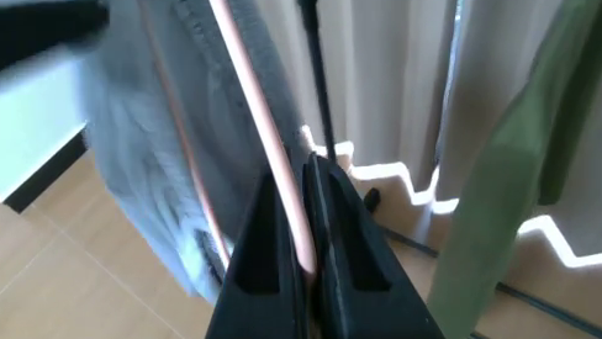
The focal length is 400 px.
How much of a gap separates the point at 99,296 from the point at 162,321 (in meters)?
0.262

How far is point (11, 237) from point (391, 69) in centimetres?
151.8

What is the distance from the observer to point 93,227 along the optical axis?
1394 millimetres

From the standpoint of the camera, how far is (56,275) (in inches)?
52.09

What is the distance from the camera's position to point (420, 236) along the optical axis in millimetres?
1112

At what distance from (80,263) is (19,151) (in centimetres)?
63.5

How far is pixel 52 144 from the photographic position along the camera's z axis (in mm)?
1714

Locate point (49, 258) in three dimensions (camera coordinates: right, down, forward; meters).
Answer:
(-0.912, 0.321, 1.366)

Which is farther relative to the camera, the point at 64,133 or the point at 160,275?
the point at 64,133

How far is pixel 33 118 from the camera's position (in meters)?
1.616

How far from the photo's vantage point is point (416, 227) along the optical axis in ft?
3.678

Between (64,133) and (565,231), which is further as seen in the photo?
(64,133)

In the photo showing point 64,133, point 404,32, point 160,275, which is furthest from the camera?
point 64,133

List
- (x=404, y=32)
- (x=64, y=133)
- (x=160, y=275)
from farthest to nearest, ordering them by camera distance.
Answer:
1. (x=64, y=133)
2. (x=160, y=275)
3. (x=404, y=32)

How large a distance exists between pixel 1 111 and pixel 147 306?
3.317ft

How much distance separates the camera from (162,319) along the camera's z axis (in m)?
1.159

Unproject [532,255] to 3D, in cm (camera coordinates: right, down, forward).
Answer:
(56.6, 21.3, 102.0)

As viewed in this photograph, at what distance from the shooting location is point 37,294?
4.260 ft

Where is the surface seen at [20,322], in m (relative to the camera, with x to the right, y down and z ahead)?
(-0.946, 0.515, 1.249)

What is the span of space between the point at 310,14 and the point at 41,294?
131.1cm

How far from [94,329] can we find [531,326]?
120.5 centimetres

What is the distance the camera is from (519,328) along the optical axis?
0.951 meters
